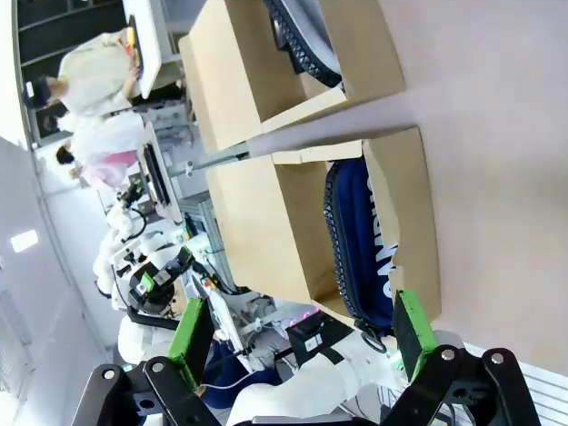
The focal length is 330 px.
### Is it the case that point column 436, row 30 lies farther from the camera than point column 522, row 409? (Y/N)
Y.

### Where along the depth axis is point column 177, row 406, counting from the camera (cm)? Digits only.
7.8

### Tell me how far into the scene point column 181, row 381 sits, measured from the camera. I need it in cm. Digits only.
8.8

